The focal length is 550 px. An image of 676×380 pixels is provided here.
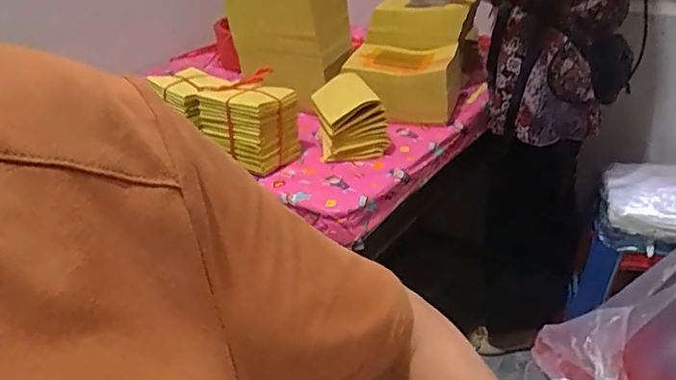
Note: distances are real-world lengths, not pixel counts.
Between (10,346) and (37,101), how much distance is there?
0.078 metres

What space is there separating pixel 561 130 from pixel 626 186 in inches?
14.26

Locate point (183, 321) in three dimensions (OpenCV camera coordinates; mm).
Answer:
(-56, 48, 197)

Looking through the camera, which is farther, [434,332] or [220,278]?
[434,332]

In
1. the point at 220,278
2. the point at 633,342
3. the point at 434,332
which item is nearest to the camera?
the point at 220,278

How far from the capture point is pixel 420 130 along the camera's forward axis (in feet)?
4.027

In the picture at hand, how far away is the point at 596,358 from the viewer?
2.714ft

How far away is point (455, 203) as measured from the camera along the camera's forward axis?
72.92 inches

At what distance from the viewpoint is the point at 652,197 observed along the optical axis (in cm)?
139.0

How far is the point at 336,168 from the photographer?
1.072m

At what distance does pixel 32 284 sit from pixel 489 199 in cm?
169.6

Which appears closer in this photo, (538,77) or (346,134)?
(346,134)

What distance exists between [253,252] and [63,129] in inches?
3.57

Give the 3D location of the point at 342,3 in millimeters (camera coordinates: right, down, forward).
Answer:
(10, -417, 1220)

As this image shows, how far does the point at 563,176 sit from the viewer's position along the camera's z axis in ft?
4.966

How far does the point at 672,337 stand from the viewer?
0.962 m

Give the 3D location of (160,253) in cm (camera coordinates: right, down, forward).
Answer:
(-6.3, 2.2, 19.4)

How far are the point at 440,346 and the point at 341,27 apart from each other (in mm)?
1021

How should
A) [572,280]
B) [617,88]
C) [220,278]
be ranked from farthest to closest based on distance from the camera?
[572,280]
[617,88]
[220,278]

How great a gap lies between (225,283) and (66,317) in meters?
0.061

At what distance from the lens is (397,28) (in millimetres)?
1323

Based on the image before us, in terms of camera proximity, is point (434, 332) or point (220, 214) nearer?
point (220, 214)

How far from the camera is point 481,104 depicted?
4.365 ft
